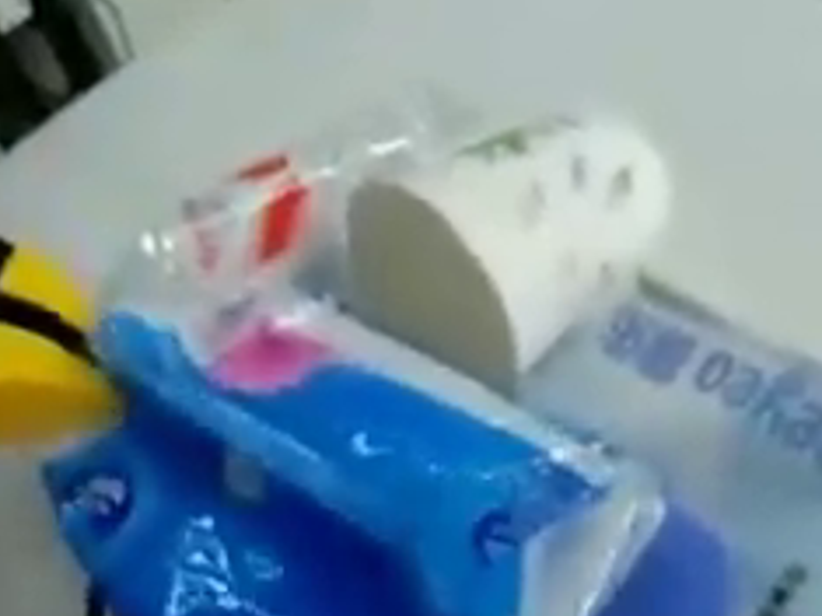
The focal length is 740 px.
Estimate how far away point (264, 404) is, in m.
0.168
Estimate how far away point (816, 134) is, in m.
0.278
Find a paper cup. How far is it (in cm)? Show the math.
Position in the image: (494, 246)
Edges: (443, 157), (583, 318)
Span in the image = √((583 − 443)² + (318 − 157)²) = 213 px
Physical span ≈ 5.7 cm
Depth = focal length × physical span ÷ span in the image = 740 × 5.7 ÷ 213 = 19.8 cm
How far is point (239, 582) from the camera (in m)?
0.153
